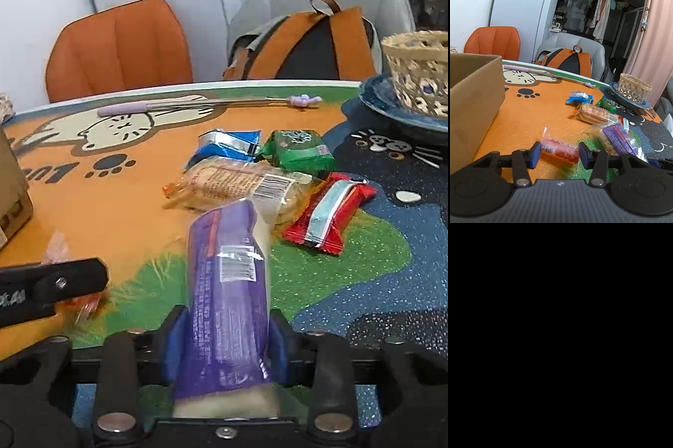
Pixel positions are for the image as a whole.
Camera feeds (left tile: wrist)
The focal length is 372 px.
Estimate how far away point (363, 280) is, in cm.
18.2
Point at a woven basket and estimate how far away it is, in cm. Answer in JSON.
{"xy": [441, 74], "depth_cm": 23.3}
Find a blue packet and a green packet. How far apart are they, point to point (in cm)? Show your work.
Blue packet: at (228, 143), depth: about 28.0 cm
Green packet: at (297, 148), depth: about 23.9 cm
Difference across the image: about 4.7 cm
Depth difference = 28.0 - 23.9 = 4.1 cm
Total distance = sqrt(difference across the image^2 + depth difference^2) = sqrt(4.7^2 + 4.1^2) = 6.2 cm
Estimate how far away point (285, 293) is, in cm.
18.8
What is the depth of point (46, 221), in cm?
29.2
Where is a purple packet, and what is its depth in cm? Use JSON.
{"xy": [228, 292], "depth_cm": 12.9}
